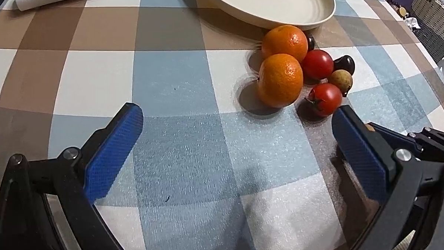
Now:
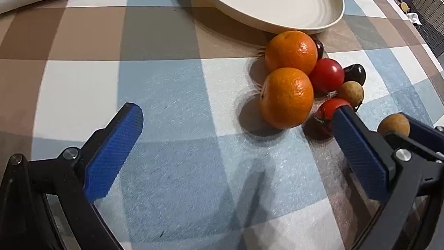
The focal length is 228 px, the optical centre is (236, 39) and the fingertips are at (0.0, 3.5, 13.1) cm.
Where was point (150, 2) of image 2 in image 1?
[160, 3]
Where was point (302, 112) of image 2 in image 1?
[293, 90]
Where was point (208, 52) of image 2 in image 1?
[212, 45]
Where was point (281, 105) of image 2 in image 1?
[273, 83]
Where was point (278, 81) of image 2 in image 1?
[271, 63]
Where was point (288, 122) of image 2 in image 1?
[280, 100]
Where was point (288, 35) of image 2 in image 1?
[281, 28]
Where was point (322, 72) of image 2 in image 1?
[313, 61]
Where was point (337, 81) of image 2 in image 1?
[327, 70]
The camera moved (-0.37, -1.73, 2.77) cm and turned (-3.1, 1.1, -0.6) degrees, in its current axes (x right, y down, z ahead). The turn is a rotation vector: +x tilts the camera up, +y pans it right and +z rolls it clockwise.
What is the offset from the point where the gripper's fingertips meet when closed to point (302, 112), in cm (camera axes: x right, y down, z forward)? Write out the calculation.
In image 1: (293, 90)
Lens distortion: too large to triangulate
Estimated depth ≈ 13.3 cm
Right of the camera ≈ 4.1 cm
Down from the camera ≈ 4.6 cm
From the fingertips = (right, down, depth) − fingertips = (4.1, 4.6, 13.3) − (0.0, 3.5, 13.1) = (4.1, 1.1, 0.2) cm
Would the fingertips close on that exact spot? maybe
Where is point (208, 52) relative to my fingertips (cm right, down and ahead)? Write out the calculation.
In image 1: (212, 45)
Lens distortion: small
With the camera's turn undone = (212, 45) rotated by (3.1, -1.1, 0.6) degrees = (208, 32)
Parallax in y = 32 − 52 = -20 px
Pixels from centre = 32 − 39 = -7 px
Depth = (focal length × move down − pixels from centre × move ahead) ÷ parallax = (228 × (-1.73) − (-7) × 2.77) ÷ (-20) = (-394.44 − (-19.39)) ÷ (-20) = -375.05 ÷ (-20) = 18.8 cm
Right of the camera = (x − centre x) × depth ÷ focal length = (208 − 236) × 18.8 ÷ 228 = -2.3 cm
Down from the camera = (y − centre y) × depth ÷ focal length = (52 − 39) × 18.8 ÷ 228 = 1.1 cm
From the fingertips = (right, down, depth) − fingertips = (-2.3, 1.1, 18.8) − (0.0, 3.5, 13.1) = (-2.3, -2.4, 5.7) cm
Would the fingertips close on that exact spot? no
